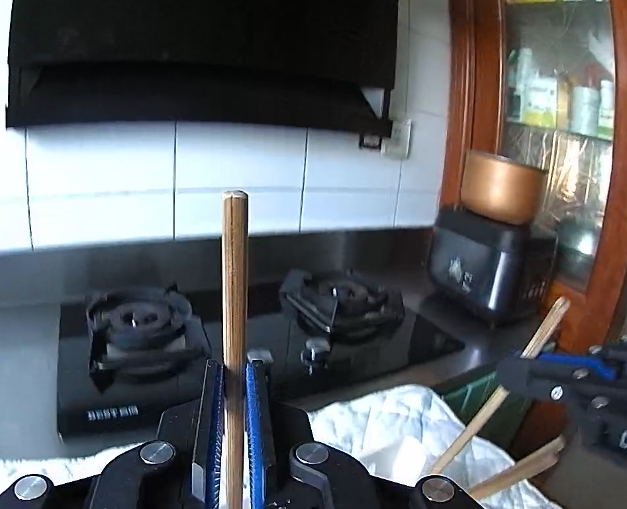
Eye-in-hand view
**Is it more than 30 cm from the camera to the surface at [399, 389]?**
Yes.

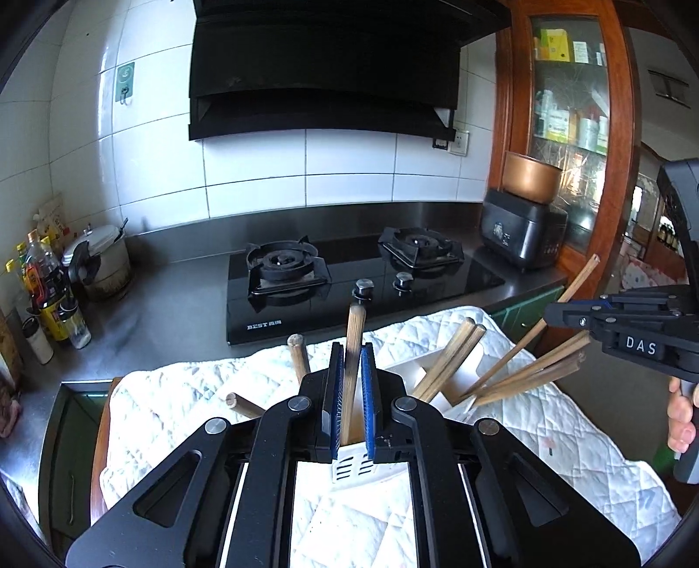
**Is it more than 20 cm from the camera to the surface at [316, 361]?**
Yes.

